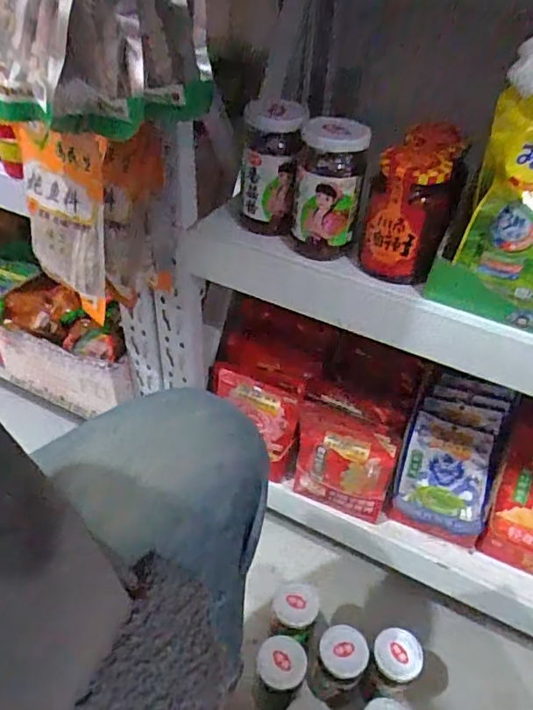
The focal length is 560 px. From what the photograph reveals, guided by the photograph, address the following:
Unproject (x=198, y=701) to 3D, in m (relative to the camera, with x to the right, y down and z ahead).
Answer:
(-0.036, 0.182, 0.295)

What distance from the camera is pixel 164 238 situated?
572mm

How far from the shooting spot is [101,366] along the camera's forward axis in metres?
0.743

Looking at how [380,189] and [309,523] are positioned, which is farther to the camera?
[309,523]

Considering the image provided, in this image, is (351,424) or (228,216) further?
(351,424)

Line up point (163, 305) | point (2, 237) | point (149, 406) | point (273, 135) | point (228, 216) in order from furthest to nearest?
point (2, 237), point (163, 305), point (228, 216), point (273, 135), point (149, 406)

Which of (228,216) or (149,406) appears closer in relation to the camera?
(149,406)

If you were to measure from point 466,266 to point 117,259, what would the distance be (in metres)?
0.327

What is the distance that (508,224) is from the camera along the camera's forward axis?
423 millimetres

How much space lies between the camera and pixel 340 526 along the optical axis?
0.736 metres

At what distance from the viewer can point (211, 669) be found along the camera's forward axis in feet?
1.002

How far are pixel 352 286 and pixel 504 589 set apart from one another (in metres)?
0.437

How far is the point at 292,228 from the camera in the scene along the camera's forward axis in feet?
1.747

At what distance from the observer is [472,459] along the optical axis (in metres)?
0.748

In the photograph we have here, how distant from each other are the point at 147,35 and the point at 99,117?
0.237 ft

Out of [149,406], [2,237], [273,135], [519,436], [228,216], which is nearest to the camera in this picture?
[149,406]

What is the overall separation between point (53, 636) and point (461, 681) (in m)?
0.680

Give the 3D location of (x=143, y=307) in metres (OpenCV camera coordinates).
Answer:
(-0.146, -0.056, 0.663)

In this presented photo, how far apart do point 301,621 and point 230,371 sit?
332 mm

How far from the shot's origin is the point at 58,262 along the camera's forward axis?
1.739ft

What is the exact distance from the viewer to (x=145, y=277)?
23.31 inches

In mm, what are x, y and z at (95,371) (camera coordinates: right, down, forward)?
(-229, 22, 751)

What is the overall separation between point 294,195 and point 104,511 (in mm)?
320
